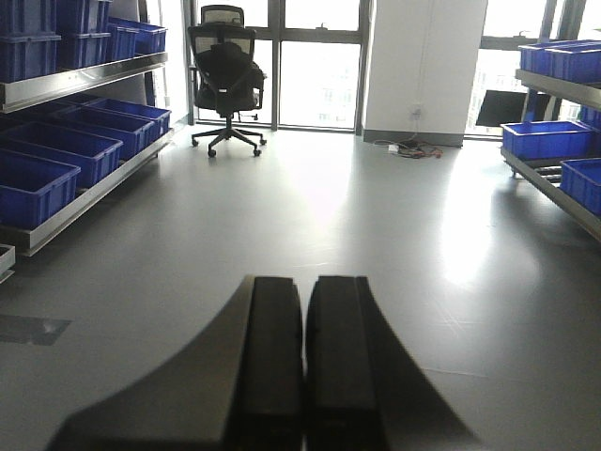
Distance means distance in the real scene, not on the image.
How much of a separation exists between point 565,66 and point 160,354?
249.6 centimetres

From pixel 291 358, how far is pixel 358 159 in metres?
3.678

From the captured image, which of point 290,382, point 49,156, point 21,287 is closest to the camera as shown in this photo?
point 290,382

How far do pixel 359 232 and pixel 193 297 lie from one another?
990 mm

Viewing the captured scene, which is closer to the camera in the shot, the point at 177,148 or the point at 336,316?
the point at 336,316

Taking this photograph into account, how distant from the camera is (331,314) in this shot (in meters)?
0.099

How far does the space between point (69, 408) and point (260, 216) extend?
1.436 meters

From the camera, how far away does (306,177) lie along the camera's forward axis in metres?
3.236

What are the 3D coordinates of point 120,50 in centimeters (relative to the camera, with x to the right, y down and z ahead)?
(-90.4, -82.2, 249.5)

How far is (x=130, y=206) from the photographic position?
261.8 centimetres

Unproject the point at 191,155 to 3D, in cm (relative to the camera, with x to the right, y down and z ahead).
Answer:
(-77.7, -38.2, 365.2)

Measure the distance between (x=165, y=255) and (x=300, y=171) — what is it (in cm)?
147.9

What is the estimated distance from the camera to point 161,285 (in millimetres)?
1862

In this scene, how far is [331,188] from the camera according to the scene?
3.042 meters

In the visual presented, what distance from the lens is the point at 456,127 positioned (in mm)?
4234

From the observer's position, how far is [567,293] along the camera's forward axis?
193.1 centimetres

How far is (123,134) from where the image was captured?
264.9 centimetres

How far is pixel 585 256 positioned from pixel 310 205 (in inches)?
55.56

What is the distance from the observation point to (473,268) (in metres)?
2.103

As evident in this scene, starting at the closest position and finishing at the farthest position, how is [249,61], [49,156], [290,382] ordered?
[290,382]
[49,156]
[249,61]

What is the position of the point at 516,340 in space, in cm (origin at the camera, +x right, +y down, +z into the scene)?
(78.8, 47.6, 162.6)

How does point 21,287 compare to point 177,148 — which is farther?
point 177,148

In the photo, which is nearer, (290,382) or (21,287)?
(290,382)
